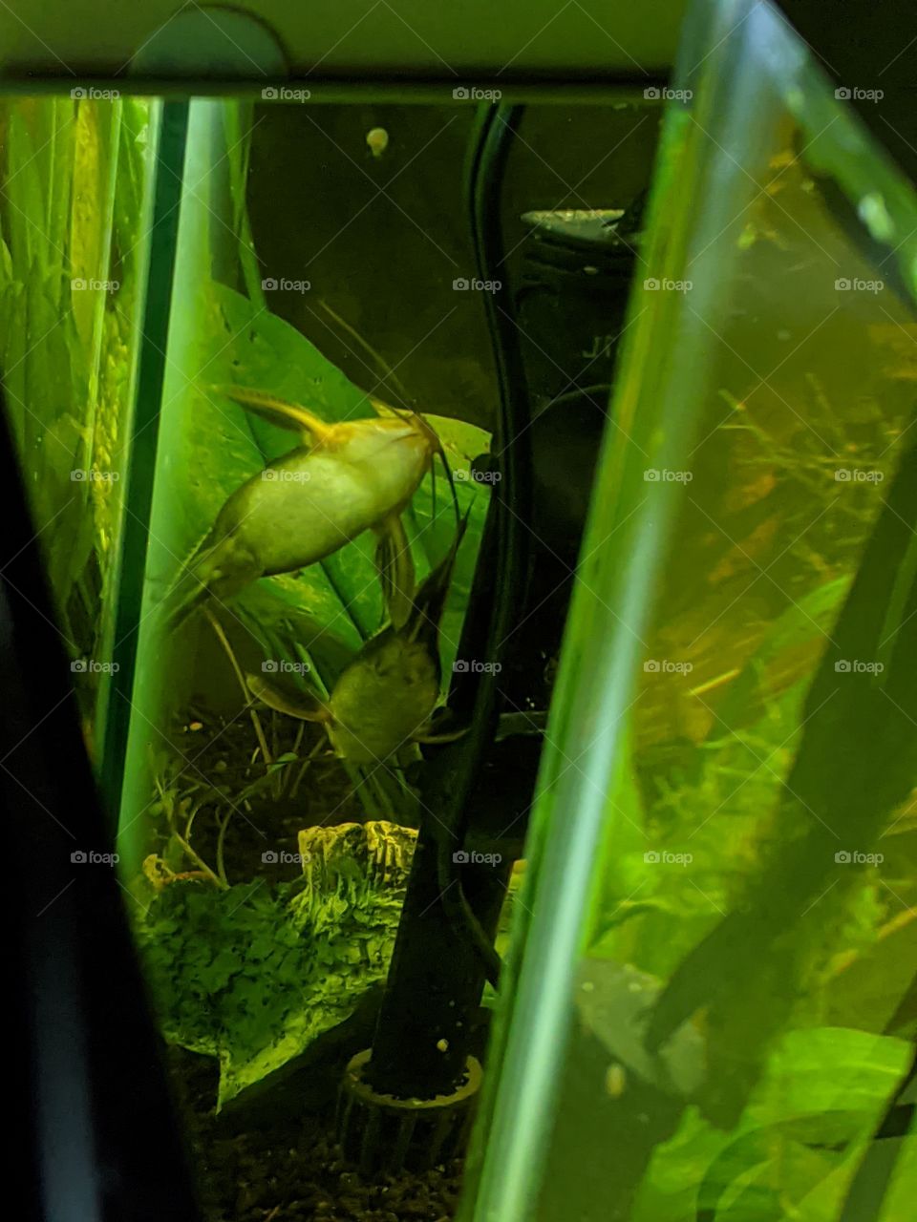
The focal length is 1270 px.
how wide would u say the black hose at pixel [504, 496] is
0.012m
Estimate, in the real 3D scene, the distance from the plant stem at pixel [241, 684] to the black hose at pixel [504, 496].
0.108m
Depth to the plant stem at pixel [241, 684], please.
0.426m
Give me the range from the camera to the black hose at pixel [504, 496].
0.421m
